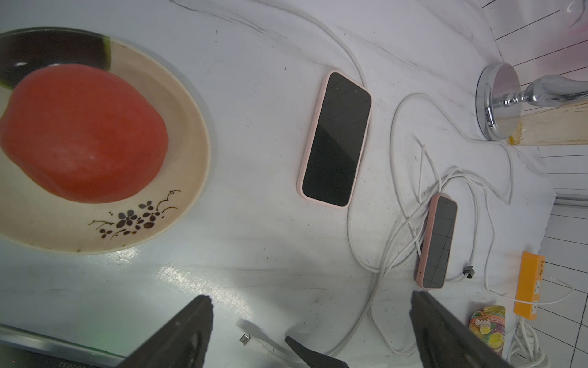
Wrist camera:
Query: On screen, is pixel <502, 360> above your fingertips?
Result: No.
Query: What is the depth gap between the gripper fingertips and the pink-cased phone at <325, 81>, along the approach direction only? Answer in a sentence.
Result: The approach-axis offset between the TCP and the pink-cased phone at <325, 81> is 20.2 cm.
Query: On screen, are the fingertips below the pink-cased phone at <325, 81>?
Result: Yes.
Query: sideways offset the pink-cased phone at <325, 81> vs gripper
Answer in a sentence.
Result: Laterally, the pink-cased phone at <325, 81> lies away from the gripper tips by 2.8 cm to the right.
